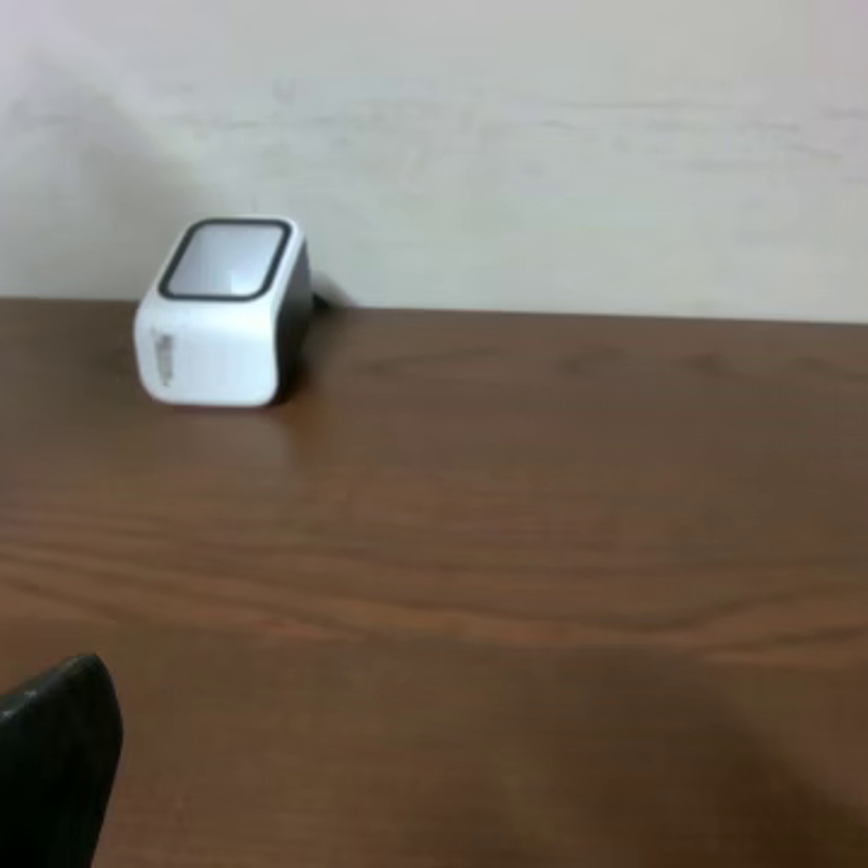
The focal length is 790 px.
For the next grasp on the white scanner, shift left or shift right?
left
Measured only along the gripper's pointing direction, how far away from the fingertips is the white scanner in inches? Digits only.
15
